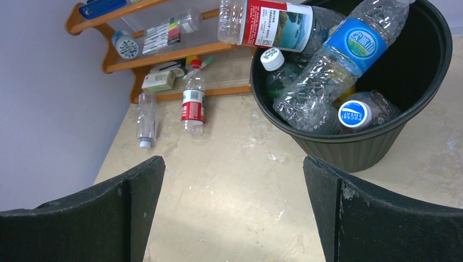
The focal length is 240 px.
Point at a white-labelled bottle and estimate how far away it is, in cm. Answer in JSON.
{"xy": [195, 87], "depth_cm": 68.5}
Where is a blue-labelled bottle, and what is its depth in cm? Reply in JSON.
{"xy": [367, 33], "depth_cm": 26.2}
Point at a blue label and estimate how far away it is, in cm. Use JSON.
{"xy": [354, 39], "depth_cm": 26.5}
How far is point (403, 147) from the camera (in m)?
0.47
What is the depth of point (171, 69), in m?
0.80
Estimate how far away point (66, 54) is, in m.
0.71
